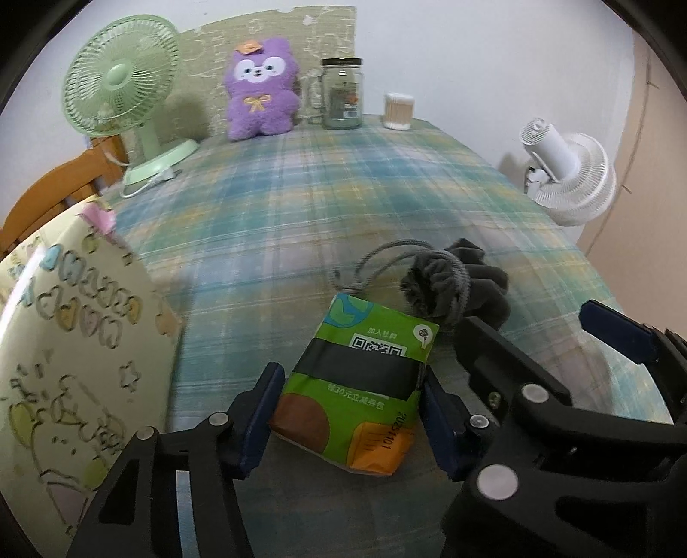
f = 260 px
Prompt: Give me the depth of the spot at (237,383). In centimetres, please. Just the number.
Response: 12

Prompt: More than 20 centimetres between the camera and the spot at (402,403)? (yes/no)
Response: no

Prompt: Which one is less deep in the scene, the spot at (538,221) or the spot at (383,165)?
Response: spot at (538,221)

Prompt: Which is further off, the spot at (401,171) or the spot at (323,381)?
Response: spot at (401,171)

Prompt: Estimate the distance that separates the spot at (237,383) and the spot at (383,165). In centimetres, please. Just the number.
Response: 28

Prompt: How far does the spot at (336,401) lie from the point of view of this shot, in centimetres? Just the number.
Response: 10

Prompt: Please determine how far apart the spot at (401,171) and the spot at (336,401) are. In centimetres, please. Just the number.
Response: 27

